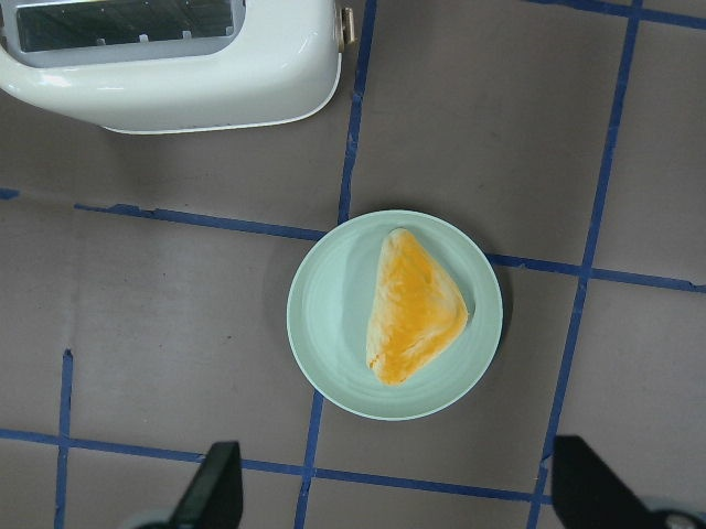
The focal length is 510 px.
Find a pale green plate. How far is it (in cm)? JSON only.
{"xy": [329, 305], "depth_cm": 48.4}
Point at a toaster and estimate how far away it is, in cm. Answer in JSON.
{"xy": [136, 66], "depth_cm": 30.4}
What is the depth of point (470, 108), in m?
0.467
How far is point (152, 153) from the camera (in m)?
0.468
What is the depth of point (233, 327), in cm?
49.2
